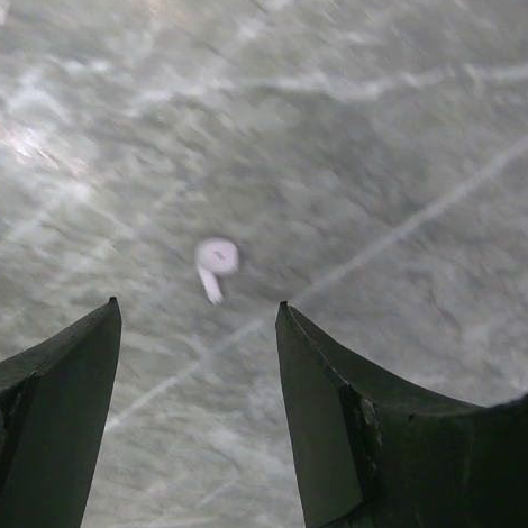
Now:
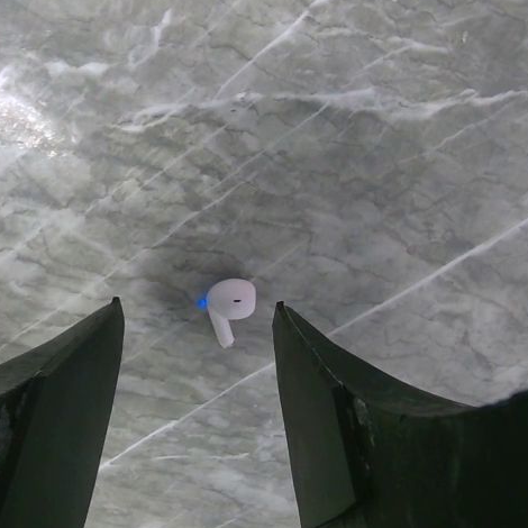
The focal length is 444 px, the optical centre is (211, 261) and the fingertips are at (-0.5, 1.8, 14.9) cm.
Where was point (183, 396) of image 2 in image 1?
[181, 352]
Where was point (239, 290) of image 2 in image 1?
[224, 250]
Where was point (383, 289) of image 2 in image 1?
[350, 249]
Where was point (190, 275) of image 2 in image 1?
[182, 238]
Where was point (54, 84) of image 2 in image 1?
[69, 80]
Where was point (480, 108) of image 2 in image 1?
[416, 88]
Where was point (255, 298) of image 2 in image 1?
[239, 258]
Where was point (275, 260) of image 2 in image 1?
[254, 223]
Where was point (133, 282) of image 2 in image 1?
[134, 245]
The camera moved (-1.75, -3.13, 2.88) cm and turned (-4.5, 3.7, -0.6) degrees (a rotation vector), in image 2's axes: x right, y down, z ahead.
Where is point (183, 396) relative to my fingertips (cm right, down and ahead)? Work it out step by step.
Same point in image 1: (181, 352)
Lens distortion: small
With the camera's turn undone = (181, 352) rotated by (4.5, -3.7, 0.6) degrees = (152, 316)
Parallax in y = 316 - 396 = -80 px
Pixels from centre = 316 - 261 = 55 px
Depth = (focal length * move down - pixels from centre * move ahead) / parallax = (444 * (-3.13) - 55 * 2.88) / (-80) = (-1389.72 - 158.4) / (-80) = -1548.12 / (-80) = 19.4 cm
Right of the camera = (x - centre x) * depth / focal length = (183 - 211) * 19.4 / 444 = -1.2 cm
Down from the camera = (y - centre y) * depth / focal length = (396 - 261) * 19.4 / 444 = 5.9 cm
From the fingertips = (right, down, depth) - fingertips = (-1.2, 5.9, 19.4) - (-0.5, 1.8, 14.9) = (-0.7, 4.1, 4.5) cm
Is that point where the fingertips would close? no
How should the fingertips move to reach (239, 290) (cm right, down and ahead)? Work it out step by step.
Same point in image 1: (224, 250)
Lens distortion: small
With the camera's turn undone = (224, 250) rotated by (4.5, -3.7, 0.6) degrees = (196, 215)
Parallax in y = 215 - 290 = -75 px
Pixels from centre = 215 - 261 = -46 px
Depth = (focal length * move down - pixels from centre * move ahead) / parallax = (444 * (-3.13) - (-46) * 2.88) / (-75) = (-1389.72 - (-132.48)) / (-75) = -1257.24 / (-75) = 16.8 cm
Right of the camera = (x - centre x) * depth / focal length = (239 - 211) * 16.8 / 444 = 1.1 cm
Down from the camera = (y - centre y) * depth / focal length = (290 - 261) * 16.8 / 444 = 1.1 cm
From the fingertips = (right, down, depth) - fingertips = (1.1, 1.1, 16.8) - (-0.5, 1.8, 14.9) = (1.6, -0.7, 1.9) cm
Is that point where the fingertips would close? no
